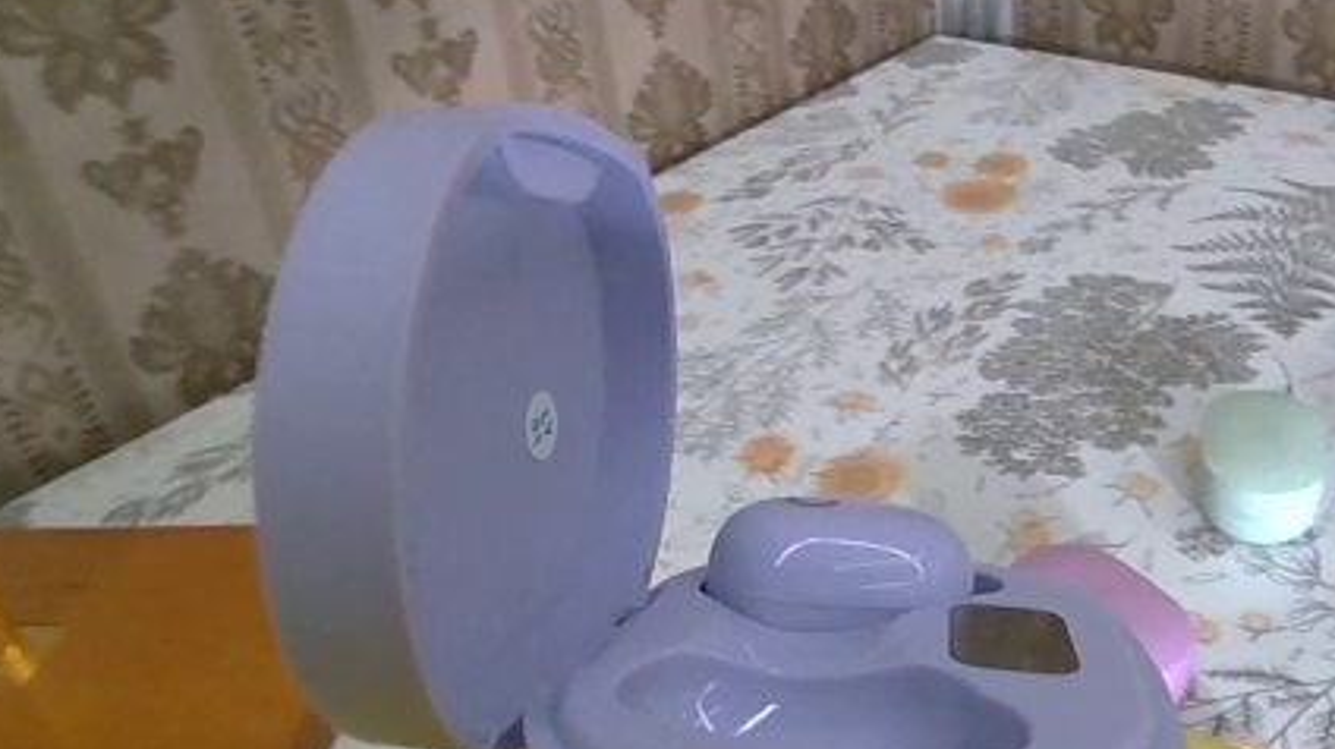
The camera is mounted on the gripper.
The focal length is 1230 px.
In the camera image, the round lid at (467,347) is present on which side of the seated earbud at (804,564): right or left?
a) left b) right
a
In top-left-origin pixel coordinates, is the y of the round lid minus the y of the seated earbud at (804,564) positive or negative?
a) negative b) positive
a
Suppose the frame gets spun around a half turn. Would the round lid then be to the right or left of the seated earbud at (804,564)?
a) right b) left
a
